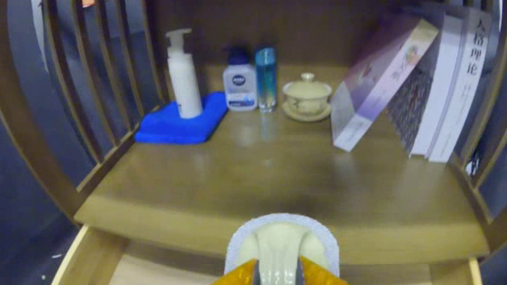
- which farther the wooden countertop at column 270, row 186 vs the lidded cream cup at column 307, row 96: The lidded cream cup.
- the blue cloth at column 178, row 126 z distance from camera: 39.7 centimeters.
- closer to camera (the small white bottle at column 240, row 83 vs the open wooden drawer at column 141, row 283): The open wooden drawer.
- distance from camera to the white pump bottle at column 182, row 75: 39.6 centimeters.
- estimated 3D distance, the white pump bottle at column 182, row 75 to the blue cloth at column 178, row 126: 10.0 centimeters.
